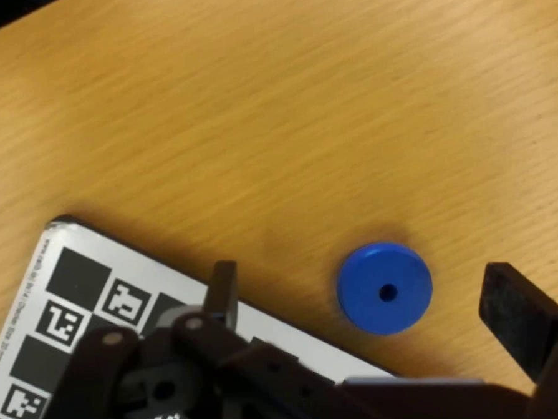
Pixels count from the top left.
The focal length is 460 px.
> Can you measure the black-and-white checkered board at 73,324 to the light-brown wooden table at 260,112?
About 4.3 inches
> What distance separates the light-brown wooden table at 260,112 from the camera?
About 6.8 inches
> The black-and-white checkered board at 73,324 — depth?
About 7.0 inches
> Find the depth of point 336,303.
About 7.5 inches
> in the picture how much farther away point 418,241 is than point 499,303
About 1.6 inches
